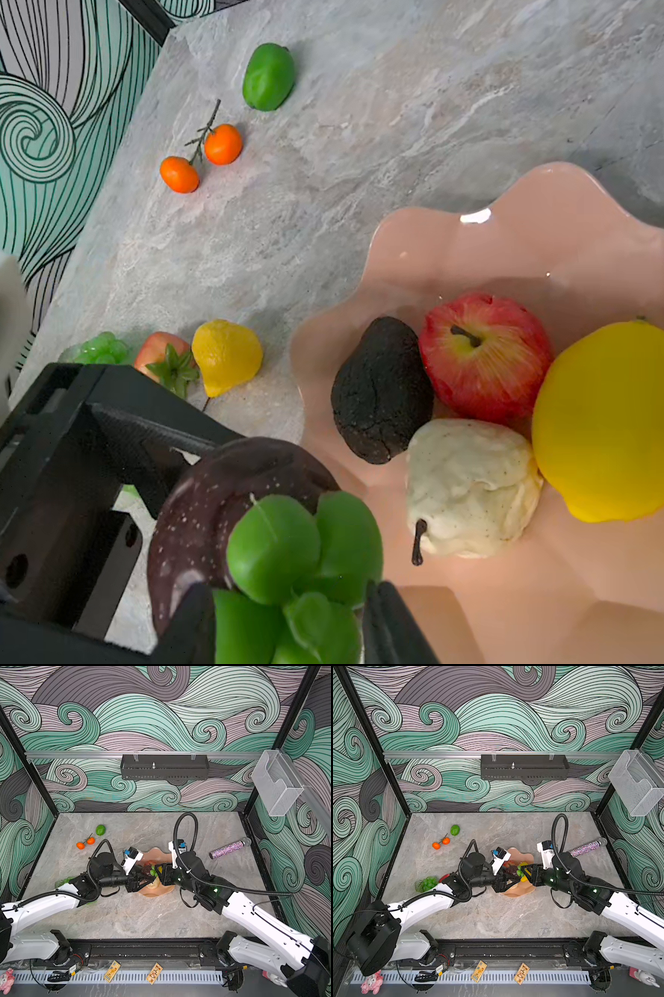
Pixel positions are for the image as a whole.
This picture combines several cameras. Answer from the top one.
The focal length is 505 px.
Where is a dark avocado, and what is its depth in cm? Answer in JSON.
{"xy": [380, 399], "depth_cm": 27.5}
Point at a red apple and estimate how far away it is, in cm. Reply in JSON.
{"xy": [483, 354], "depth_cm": 25.4}
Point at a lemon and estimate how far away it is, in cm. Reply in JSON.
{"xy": [616, 420], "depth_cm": 21.2}
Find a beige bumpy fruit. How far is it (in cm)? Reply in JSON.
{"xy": [472, 489], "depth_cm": 23.3}
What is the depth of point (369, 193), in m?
0.432
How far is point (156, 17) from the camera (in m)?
0.780
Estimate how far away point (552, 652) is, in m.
0.217
